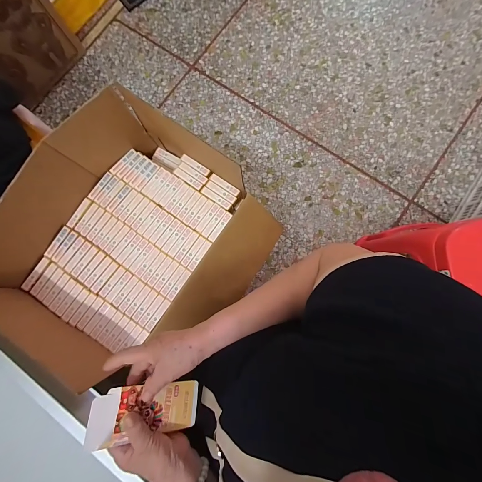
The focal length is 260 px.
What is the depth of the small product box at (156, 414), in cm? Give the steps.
Edge pixels: (87, 424), (197, 397)
Actual span ~ 16.4 cm
Apparent span = sqrt((197 - 87)**2 + (424 - 397)**2) = 113 px
Distance from the camera = focal length * actual span / apparent span = 260 * 16.4 / 113 = 37.7 cm
